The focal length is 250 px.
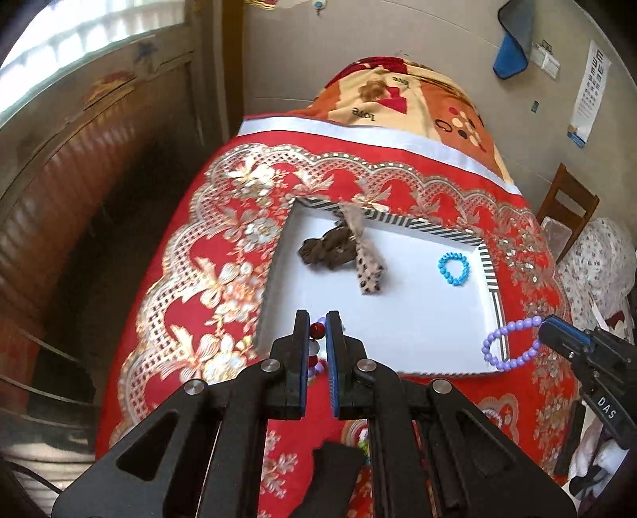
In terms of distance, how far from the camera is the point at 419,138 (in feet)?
1.457

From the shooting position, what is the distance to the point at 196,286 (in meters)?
0.295

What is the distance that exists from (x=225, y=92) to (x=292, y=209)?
1.780 feet

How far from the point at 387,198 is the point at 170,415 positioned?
44.0 cm

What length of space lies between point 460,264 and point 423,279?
8.9 centimetres

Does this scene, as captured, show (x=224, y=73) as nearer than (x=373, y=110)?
No

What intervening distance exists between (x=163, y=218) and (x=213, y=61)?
452 mm

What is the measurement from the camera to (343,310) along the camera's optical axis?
0.977ft

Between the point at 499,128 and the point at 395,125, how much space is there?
54.2 cm

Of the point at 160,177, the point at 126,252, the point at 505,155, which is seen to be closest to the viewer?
the point at 126,252

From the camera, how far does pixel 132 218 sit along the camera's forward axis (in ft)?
1.248

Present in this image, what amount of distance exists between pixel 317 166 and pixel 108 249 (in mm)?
413

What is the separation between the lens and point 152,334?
0.250 meters

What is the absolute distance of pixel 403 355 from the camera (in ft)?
0.890

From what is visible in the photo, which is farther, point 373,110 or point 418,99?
point 418,99

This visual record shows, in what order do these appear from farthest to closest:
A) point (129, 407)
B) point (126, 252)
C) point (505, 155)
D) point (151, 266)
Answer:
point (505, 155), point (126, 252), point (151, 266), point (129, 407)

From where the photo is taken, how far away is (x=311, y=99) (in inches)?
26.63

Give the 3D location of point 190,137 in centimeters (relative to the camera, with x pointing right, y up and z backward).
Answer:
(-32.8, 32.6, -52.7)

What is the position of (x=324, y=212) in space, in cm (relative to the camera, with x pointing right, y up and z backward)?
(1.4, 7.3, -36.7)

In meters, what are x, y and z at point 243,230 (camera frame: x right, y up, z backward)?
(-0.106, 0.045, -0.353)

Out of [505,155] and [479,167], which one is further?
[505,155]

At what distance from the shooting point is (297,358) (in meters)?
0.081

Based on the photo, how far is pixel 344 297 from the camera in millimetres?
307
